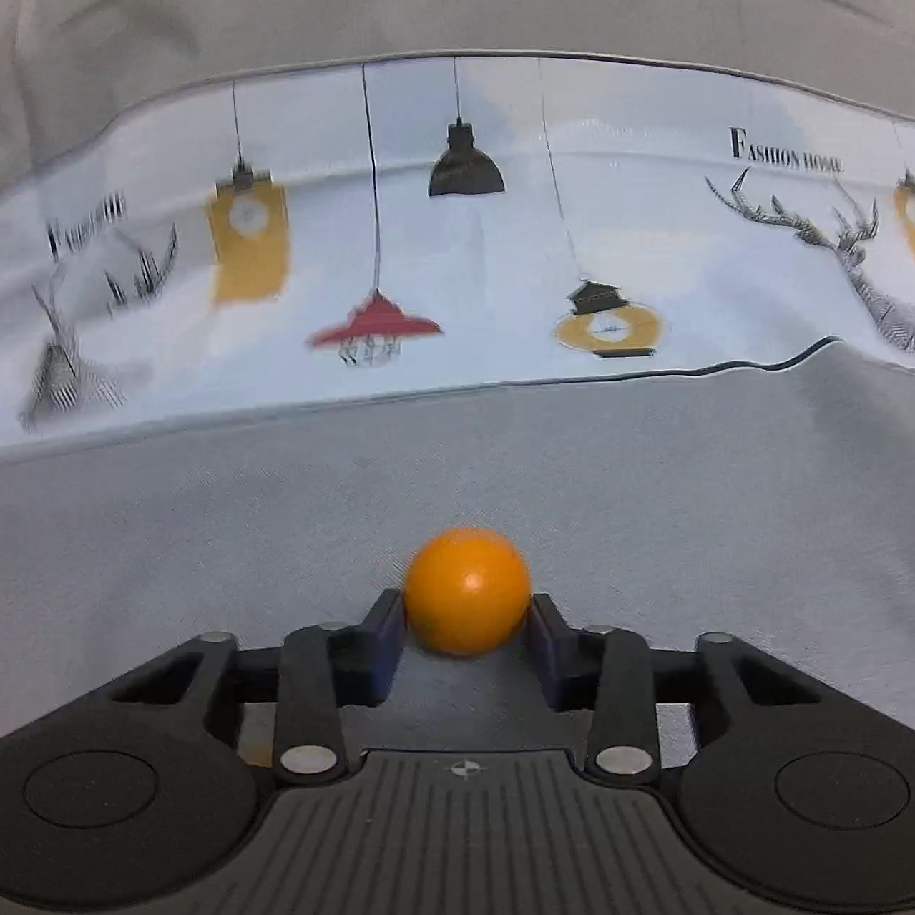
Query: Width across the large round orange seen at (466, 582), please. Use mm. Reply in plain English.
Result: Just about 31 millimeters.
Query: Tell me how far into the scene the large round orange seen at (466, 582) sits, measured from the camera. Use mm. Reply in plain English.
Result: About 126 millimeters.
